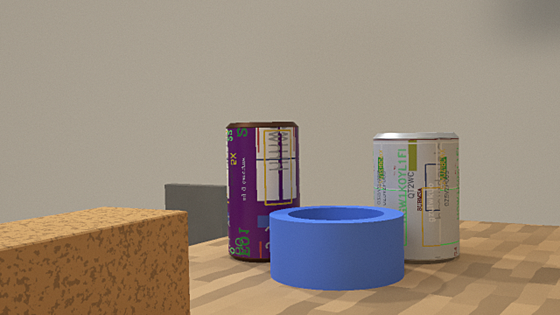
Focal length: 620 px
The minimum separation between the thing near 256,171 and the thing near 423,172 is 6.6 centimeters.
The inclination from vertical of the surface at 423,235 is 0 degrees.
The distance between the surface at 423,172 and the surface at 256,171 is 14.0 centimeters.
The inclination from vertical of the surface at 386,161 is 0 degrees.
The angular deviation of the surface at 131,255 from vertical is 0 degrees.
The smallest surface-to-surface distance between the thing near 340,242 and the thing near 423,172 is 0.9 centimeters.
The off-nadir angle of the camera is 88 degrees.
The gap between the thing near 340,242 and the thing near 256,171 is 1.0 centimeters.
